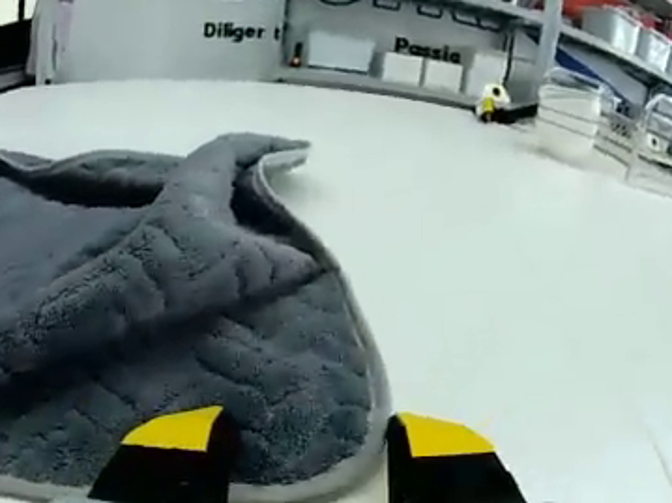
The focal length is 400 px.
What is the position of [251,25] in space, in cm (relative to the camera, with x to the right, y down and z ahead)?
(-53.7, -151.1, 228.8)

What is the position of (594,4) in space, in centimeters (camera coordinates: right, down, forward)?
(202.8, -182.5, 209.1)

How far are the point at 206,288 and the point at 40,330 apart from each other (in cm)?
6.5

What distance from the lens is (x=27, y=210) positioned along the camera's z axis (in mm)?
215

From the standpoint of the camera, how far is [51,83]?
80.49 inches

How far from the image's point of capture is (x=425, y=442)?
0.091 m

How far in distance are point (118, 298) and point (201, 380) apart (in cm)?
4.1

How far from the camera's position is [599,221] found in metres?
0.348

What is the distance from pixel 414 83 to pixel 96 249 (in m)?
2.256

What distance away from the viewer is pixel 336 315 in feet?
0.554

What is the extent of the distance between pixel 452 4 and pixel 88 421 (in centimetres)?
282.9

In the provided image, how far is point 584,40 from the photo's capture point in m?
1.737

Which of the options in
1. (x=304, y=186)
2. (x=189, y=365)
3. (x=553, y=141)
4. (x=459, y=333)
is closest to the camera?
(x=189, y=365)

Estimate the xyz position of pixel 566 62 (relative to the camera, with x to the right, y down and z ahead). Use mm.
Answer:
(1744, -1363, 2333)

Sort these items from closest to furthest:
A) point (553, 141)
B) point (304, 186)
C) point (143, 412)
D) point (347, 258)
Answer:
1. point (143, 412)
2. point (347, 258)
3. point (304, 186)
4. point (553, 141)

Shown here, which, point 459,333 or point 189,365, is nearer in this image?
point 189,365

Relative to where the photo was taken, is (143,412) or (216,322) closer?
(143,412)

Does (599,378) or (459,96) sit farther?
(459,96)

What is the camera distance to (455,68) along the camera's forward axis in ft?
6.899

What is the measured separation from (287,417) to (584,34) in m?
2.542

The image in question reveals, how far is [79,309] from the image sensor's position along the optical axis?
0.112 meters

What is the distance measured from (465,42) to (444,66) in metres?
0.470

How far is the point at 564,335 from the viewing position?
182 millimetres
